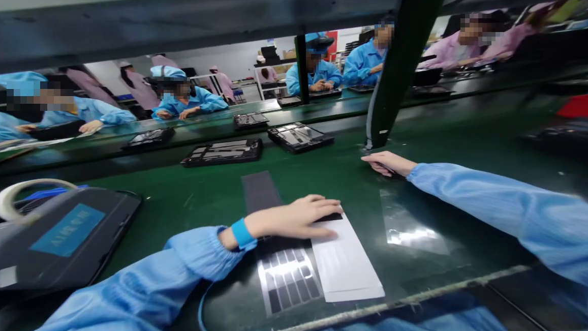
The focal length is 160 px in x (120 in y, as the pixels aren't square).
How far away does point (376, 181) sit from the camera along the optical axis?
1.189 ft

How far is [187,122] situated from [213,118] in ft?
0.59

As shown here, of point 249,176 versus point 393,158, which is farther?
point 249,176

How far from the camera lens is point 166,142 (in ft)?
2.30

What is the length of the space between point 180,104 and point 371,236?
5.001 feet

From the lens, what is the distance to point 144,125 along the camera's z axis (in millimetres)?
1251

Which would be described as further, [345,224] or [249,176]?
[249,176]

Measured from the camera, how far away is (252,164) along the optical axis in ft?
1.54

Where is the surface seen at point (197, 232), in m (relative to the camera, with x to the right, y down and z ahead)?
(-0.132, 0.121, 0.213)

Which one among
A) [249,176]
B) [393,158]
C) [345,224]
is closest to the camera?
[345,224]

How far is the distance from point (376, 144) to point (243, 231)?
43.4 cm

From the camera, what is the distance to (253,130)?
71.1 centimetres

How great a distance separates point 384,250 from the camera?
24.9cm

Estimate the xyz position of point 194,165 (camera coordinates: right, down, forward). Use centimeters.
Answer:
(-32.1, -0.2, 49.2)

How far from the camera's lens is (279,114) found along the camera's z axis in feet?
5.18

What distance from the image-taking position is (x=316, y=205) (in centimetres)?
26.0

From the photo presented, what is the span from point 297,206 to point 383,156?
24.3 cm

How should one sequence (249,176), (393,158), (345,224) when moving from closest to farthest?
(345,224)
(393,158)
(249,176)

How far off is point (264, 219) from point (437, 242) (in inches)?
10.09

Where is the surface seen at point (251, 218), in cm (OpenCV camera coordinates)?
(-6.1, 10.0, 22.8)

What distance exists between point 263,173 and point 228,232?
23.1cm

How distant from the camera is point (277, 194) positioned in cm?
35.7
